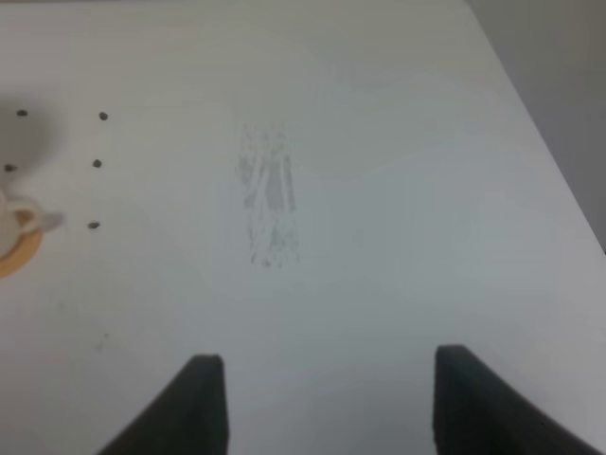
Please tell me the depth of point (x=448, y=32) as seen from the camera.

65.8 cm

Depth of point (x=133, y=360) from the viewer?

37.9 cm

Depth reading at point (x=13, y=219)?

42.4 cm

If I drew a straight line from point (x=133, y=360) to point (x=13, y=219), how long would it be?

14.4 cm

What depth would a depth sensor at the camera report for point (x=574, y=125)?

58.4 cm

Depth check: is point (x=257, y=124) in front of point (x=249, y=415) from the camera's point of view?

No

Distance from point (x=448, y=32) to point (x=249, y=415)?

49.2 cm

